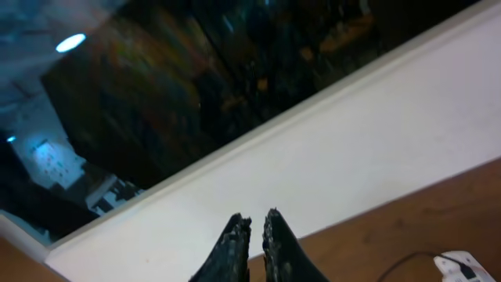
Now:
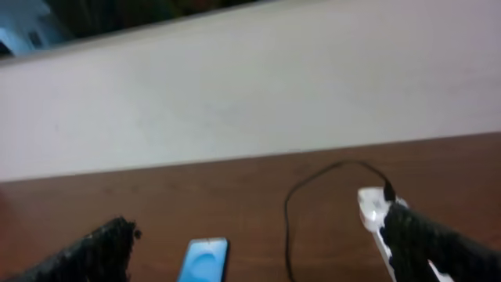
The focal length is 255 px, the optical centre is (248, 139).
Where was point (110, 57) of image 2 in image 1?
[178, 197]
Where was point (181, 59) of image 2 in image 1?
[234, 181]
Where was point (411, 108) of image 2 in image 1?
[447, 148]
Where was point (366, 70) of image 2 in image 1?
[393, 135]
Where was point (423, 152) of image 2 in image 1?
[477, 185]
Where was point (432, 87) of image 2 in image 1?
[460, 126]
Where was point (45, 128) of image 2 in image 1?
[143, 263]
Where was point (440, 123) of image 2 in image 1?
[482, 149]
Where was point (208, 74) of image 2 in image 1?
[260, 184]
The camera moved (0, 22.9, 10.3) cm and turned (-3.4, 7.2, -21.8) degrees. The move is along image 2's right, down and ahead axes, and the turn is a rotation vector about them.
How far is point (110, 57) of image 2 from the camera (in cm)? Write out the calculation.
In image 1: (178, 197)
Lens distortion: small
Corrected for the turn = (178, 197) rotated by (3.4, -7.2, 21.8) degrees = (129, 147)
Parallax in y = 147 − 57 = 90 px
Pixels from centre = 147 − 139 = 8 px
Depth = (focal length × move down − pixels from centre × move ahead) / parallax = (255 × 22.9 − 8 × 10.3) / 90 = (5839.5 − 82.4) / 90 = 5757.1 / 90 = 64.0 cm
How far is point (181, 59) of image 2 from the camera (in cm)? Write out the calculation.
In image 1: (234, 181)
Lens distortion: small
Corrected for the turn = (234, 181) rotated by (3.4, -7.2, 21.8) degrees = (190, 152)
Parallax in y = 152 − 59 = 93 px
Pixels from centre = 152 − 139 = 13 px
Depth = (focal length × move down − pixels from centre × move ahead) / parallax = (255 × 22.9 − 13 × 10.3) / 93 = (5839.5 − 133.9) / 93 = 5705.6 / 93 = 61.4 cm
